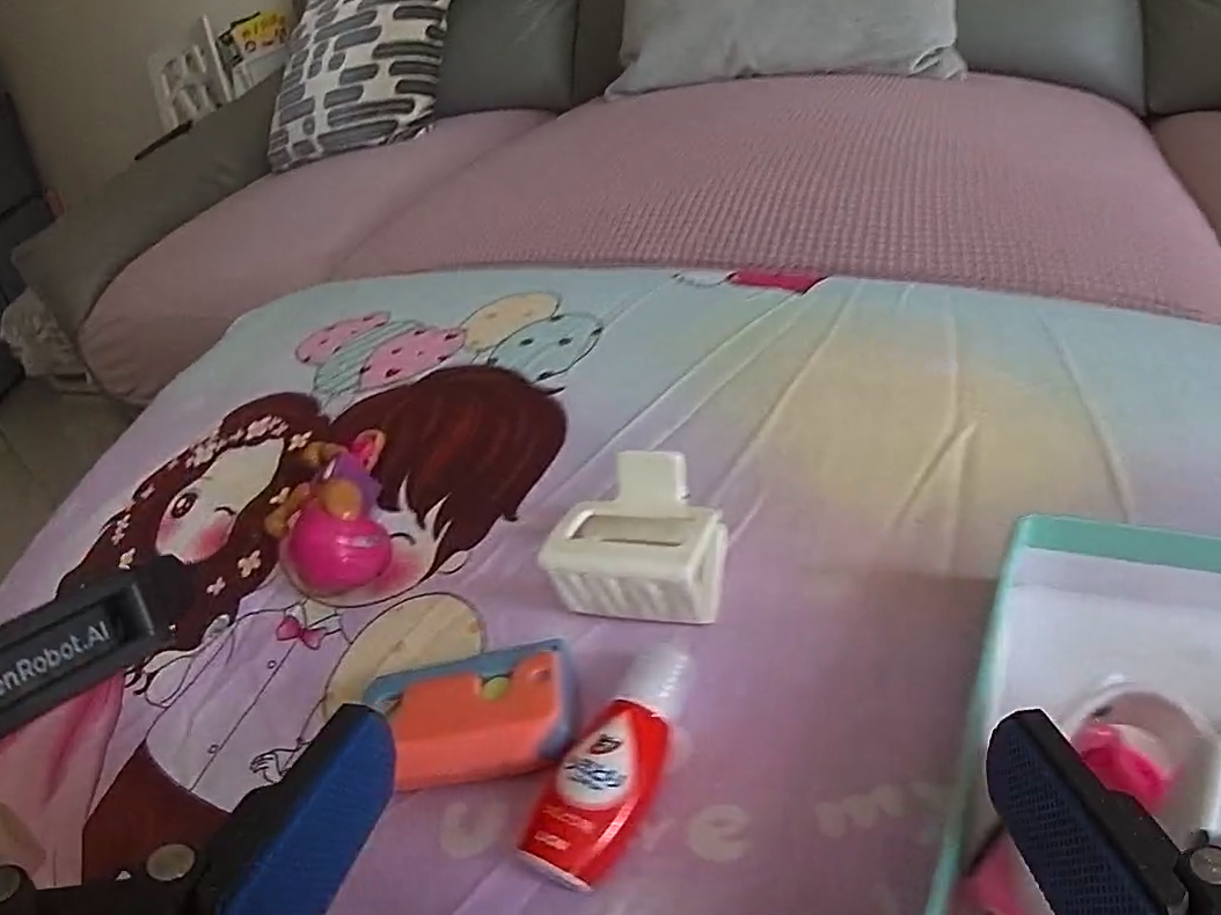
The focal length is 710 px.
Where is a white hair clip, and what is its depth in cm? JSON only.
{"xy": [637, 555], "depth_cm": 20.8}
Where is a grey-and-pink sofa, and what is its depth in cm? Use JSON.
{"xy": [788, 182], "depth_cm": 45.9}
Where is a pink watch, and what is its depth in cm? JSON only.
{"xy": [1135, 749], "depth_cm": 14.0}
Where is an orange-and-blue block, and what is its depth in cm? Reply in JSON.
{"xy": [480, 709], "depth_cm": 19.3}
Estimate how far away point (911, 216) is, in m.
0.403
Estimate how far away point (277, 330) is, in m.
0.443
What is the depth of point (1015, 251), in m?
0.364
